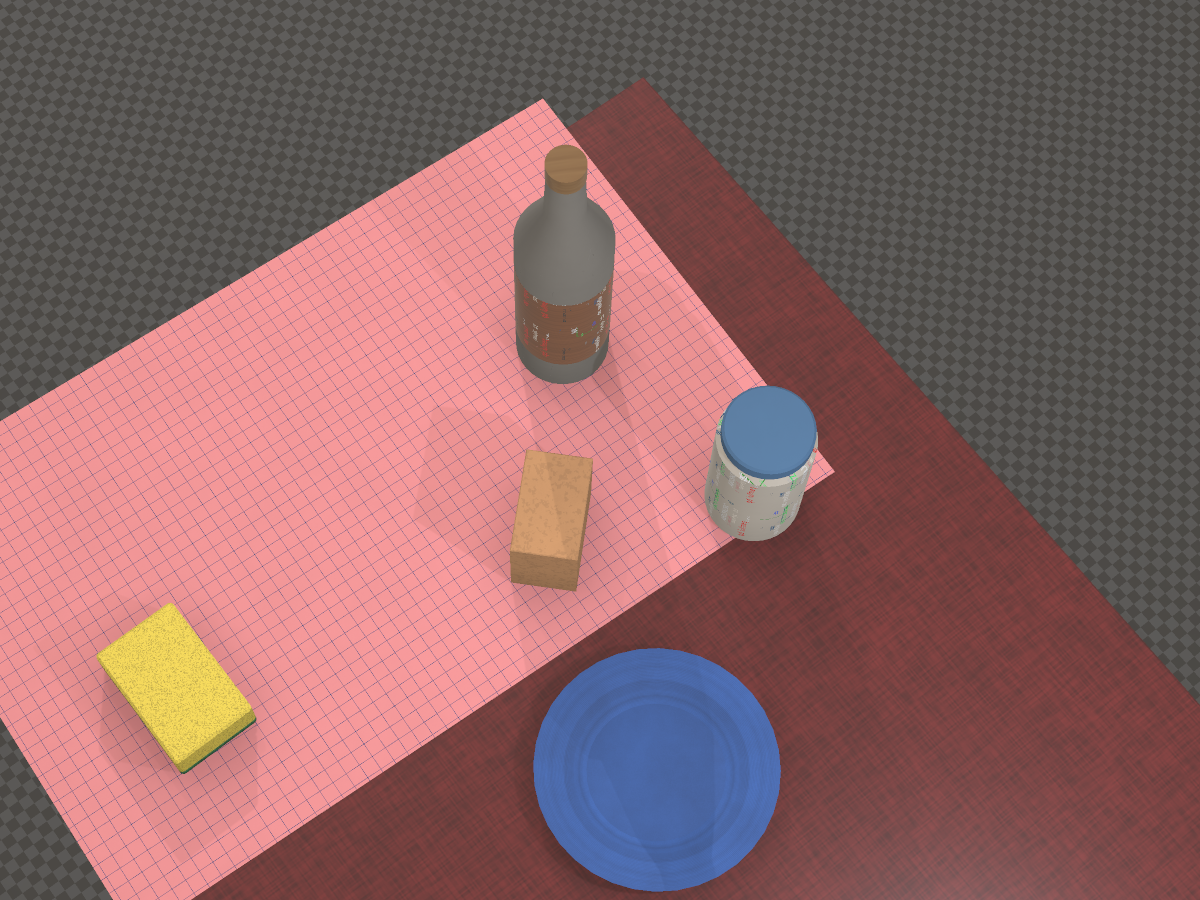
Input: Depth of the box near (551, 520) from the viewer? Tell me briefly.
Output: The box near (551, 520) sits about 169 cm away.
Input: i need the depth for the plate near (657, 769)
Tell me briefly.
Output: That's 170 cm.
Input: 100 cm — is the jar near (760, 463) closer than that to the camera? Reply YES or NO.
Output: NO
